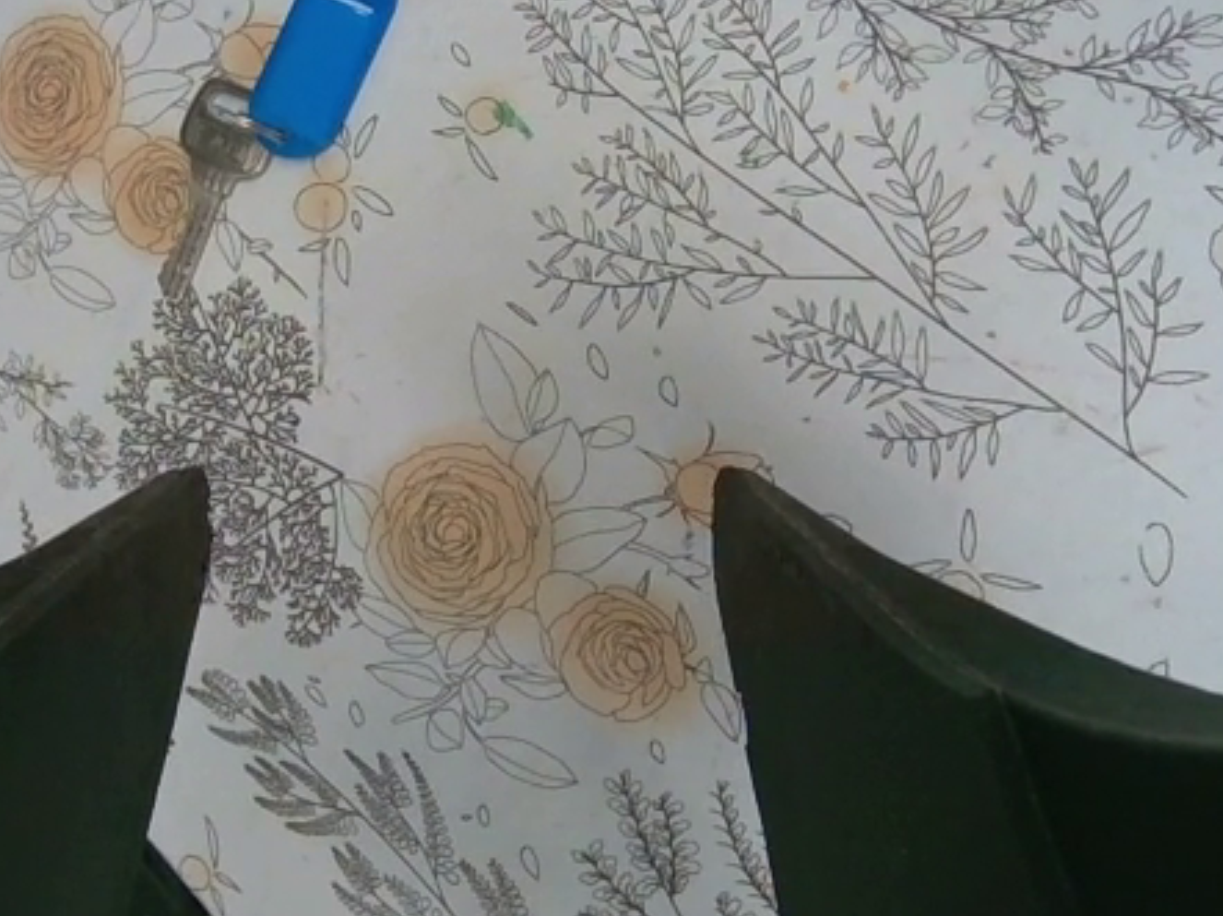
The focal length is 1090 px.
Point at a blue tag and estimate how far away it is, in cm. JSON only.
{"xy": [319, 59], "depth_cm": 23.7}
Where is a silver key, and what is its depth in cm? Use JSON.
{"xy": [222, 142], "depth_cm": 25.0}
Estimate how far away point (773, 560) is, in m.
0.119
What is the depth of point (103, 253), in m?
0.260
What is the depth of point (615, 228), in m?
0.220
